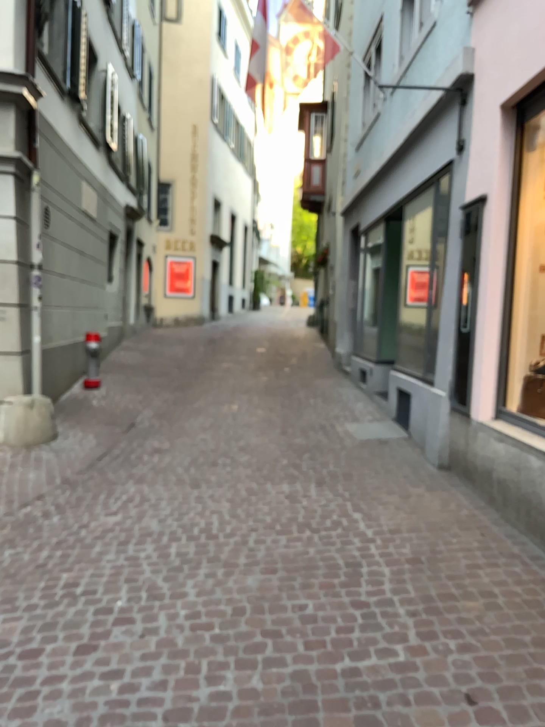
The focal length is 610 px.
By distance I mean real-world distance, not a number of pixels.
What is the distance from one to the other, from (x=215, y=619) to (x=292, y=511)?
1.39 m

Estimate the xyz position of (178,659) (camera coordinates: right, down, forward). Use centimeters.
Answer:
(-37, 120, 243)

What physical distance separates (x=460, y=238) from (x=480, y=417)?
1.41m

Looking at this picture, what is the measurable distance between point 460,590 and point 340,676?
865 mm

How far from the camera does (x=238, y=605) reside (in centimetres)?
282

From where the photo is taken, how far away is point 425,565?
3.15 metres

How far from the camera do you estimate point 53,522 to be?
13.3ft

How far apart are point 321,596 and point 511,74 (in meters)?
3.31

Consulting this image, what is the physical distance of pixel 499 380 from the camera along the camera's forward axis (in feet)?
14.0

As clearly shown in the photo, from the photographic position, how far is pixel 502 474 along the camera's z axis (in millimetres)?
3820

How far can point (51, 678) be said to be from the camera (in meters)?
2.35

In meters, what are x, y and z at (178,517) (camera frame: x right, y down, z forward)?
(-0.61, 1.06, 4.02)

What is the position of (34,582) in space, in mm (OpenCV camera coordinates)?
(-1242, 1186, 3209)

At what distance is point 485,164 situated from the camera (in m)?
4.25

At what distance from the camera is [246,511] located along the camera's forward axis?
13.4 feet

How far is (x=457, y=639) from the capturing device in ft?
8.13

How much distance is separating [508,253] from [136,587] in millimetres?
3146

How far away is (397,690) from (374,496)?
2092 millimetres
